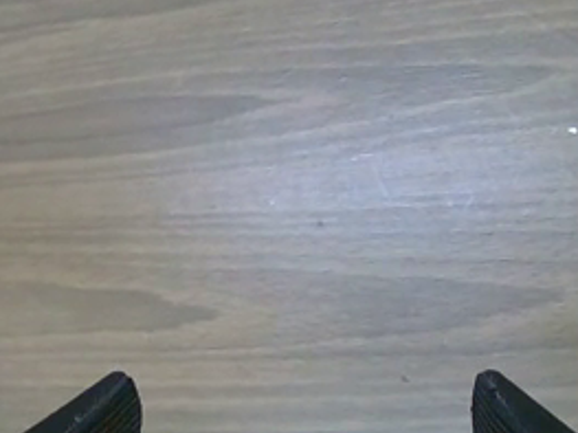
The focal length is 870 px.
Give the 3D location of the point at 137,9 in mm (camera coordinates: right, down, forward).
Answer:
(-60, -82, 355)

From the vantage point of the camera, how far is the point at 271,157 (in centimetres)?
32.8

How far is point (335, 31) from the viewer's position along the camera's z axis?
0.314 metres

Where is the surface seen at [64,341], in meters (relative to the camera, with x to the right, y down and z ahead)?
(-0.098, 0.055, 0.379)

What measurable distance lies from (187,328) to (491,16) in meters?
0.166

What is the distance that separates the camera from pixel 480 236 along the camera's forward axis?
290 mm

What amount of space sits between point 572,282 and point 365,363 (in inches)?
3.16

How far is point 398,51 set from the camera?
303 millimetres

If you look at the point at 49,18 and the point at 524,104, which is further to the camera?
the point at 49,18

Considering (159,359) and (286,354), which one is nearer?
(286,354)

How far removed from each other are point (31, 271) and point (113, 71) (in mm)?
97

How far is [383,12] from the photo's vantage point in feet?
1.001

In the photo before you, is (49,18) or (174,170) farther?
(49,18)

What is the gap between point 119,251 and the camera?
363 mm

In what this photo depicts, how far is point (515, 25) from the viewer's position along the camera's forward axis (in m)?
0.283

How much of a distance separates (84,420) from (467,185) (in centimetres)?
19.8

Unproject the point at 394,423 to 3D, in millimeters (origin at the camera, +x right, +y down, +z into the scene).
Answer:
(38, 75, 306)

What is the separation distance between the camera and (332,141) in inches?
12.43

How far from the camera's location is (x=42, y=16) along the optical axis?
1.243ft

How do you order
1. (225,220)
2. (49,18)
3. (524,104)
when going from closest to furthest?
1. (524,104)
2. (225,220)
3. (49,18)

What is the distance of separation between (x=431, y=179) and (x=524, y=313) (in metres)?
0.056

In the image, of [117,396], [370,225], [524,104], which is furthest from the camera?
[370,225]
